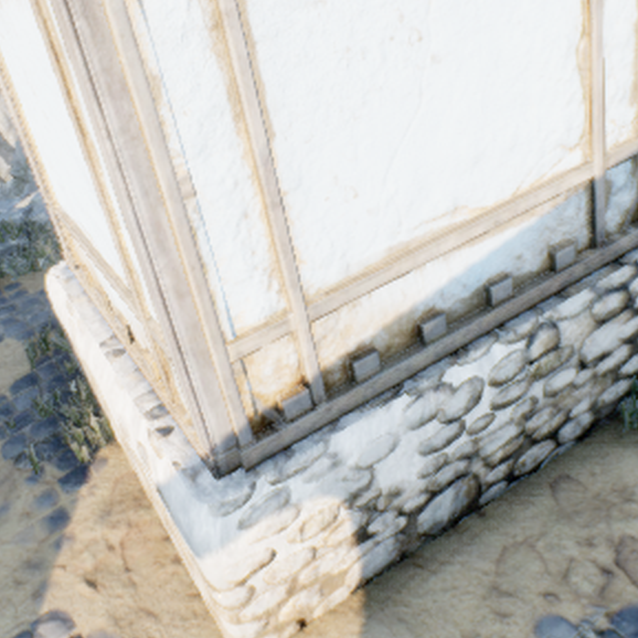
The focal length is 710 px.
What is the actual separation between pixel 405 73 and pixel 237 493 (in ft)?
6.91

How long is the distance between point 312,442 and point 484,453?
3.73ft

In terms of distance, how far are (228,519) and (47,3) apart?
2.44 metres

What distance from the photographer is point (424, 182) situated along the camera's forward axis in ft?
11.5

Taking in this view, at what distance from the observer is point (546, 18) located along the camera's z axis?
3486 millimetres

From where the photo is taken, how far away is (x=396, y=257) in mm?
3589

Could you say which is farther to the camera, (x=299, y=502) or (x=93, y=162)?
(x=299, y=502)

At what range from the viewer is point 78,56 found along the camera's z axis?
2.35 metres

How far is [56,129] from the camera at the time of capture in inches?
144

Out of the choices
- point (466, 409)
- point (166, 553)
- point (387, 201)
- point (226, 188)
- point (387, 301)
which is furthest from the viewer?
point (166, 553)

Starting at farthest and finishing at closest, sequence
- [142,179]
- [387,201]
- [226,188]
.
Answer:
1. [387,201]
2. [226,188]
3. [142,179]

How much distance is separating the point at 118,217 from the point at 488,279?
6.74 ft

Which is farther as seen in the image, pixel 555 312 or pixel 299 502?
pixel 555 312

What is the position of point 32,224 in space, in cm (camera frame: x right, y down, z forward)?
(-366, -122, 851)

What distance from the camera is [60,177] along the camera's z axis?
169 inches

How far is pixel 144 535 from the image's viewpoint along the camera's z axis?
15.3ft

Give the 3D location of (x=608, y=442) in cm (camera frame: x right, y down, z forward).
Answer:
(172, 70, 473)

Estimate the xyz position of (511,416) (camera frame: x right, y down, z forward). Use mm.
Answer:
(1045, 506, 4272)

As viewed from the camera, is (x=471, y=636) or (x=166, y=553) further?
(x=166, y=553)

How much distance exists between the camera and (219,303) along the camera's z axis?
10.2 feet

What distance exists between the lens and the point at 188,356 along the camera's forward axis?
315 centimetres

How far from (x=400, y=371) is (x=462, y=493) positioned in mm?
901

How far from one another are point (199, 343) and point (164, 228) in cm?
59
